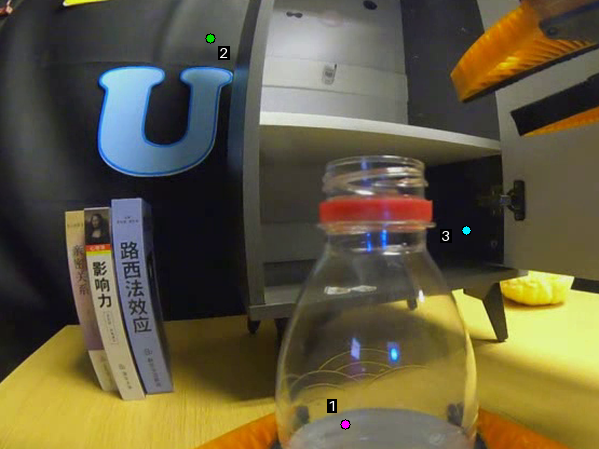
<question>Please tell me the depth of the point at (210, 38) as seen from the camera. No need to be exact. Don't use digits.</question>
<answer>Seventy-two centimetres.</answer>
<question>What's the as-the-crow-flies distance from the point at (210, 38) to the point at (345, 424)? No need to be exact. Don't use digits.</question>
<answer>Ninety centimetres.</answer>
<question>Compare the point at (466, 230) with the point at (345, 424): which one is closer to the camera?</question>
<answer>The point at (345, 424).</answer>
